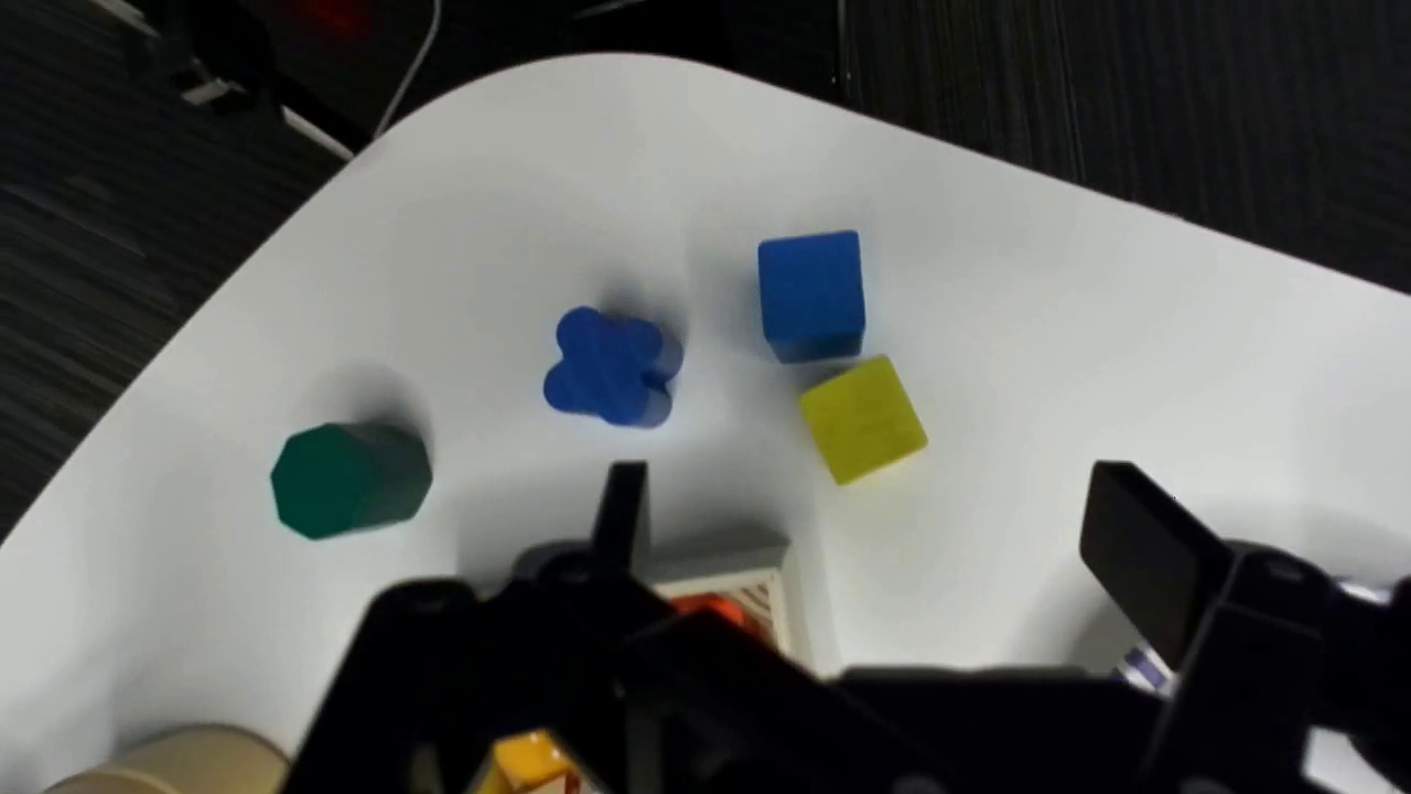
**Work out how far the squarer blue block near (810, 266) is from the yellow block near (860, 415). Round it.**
Straight line: 2 inches.

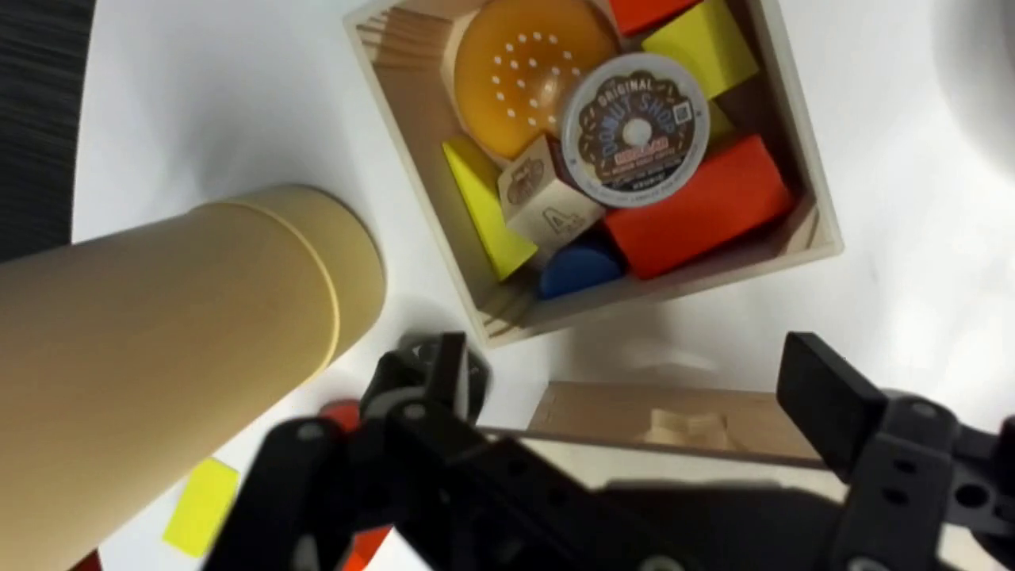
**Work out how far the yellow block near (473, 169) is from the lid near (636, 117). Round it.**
Straight line: 3 inches.

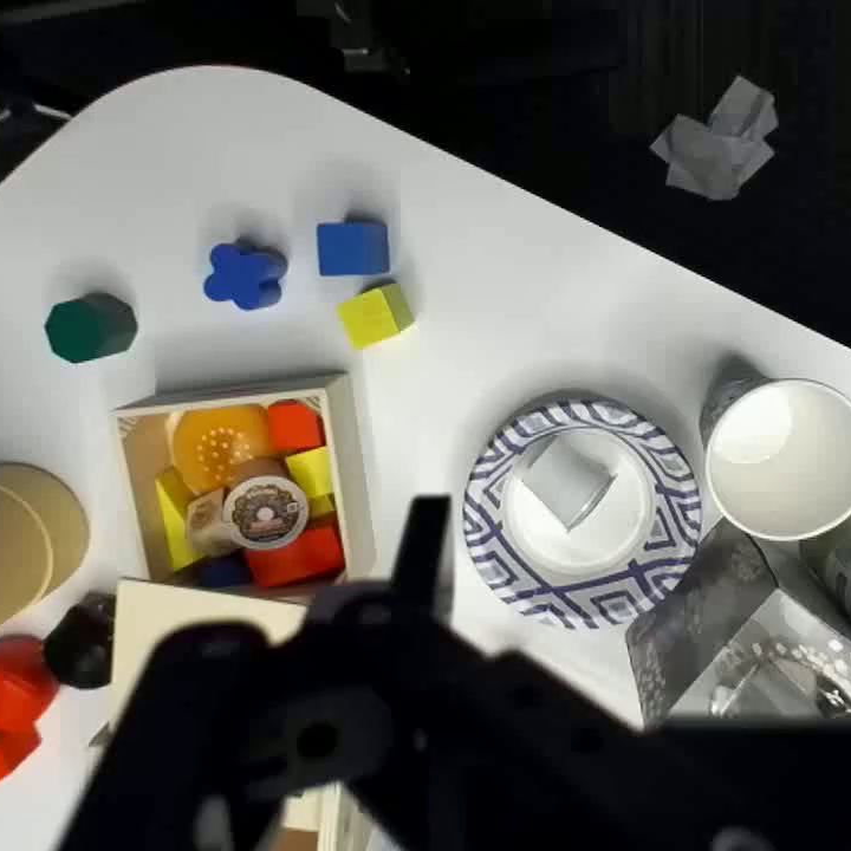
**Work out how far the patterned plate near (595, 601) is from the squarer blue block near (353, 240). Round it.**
Straight line: 11 inches.

